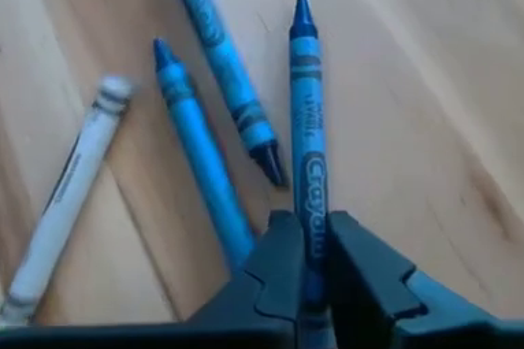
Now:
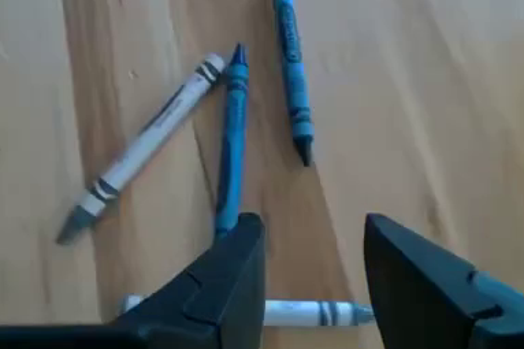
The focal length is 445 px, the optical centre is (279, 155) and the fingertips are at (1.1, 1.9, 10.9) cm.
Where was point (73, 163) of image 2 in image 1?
out of view
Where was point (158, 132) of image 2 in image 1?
[59, 207]
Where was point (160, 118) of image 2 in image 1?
[60, 187]
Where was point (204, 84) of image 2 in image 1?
[105, 121]
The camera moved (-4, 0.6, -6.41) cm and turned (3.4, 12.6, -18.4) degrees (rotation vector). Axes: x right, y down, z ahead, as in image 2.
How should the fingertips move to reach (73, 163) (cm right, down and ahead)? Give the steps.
In image 1: out of view, so can't triangulate
Estimated depth ≈ 16.8 cm
Right of the camera = (x - centre x) * depth / focal length = (73 - 279) * 16.8 / 445 = -7.8 cm
Down from the camera = (y - centre y) * depth / focal length = (163 - 155) * 16.8 / 445 = 0.3 cm
Offset = (right, down, depth) - fingertips = (-7.8, 0.3, 16.8) - (1.1, 1.9, 10.9) = (-8.9, -1.6, 5.9) cm
Between the fingers? no
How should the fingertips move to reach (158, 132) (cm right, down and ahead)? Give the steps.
In image 1: (59, 207)
Lens distortion: small
With the camera's turn undone = (59, 207) rotated by (-3.4, -12.6, 18.4) degrees = (-91, 143)
Parallax in x = -91 - 158 = -249 px
Pixels from centre = -91 - 279 = -370 px
Depth = (focal length * move right - pixels from centre * move ahead) / parallax = (445 * (-4) - (-370) * (-6.41)) / (-249) = (-1780 - 2371.7) / (-249) = -4151.7 / (-249) = 16.7 cm
Right of the camera = (x - centre x) * depth / focal length = (158 - 279) * 16.7 / 445 = -4.5 cm
Down from the camera = (y - centre y) * depth / focal length = (132 - 155) * 16.7 / 445 = -0.9 cm
Offset = (right, down, depth) - fingertips = (-4.5, -0.9, 16.7) - (1.1, 1.9, 10.9) = (-5.6, -2.8, 5.8) cm
Between the fingers? no
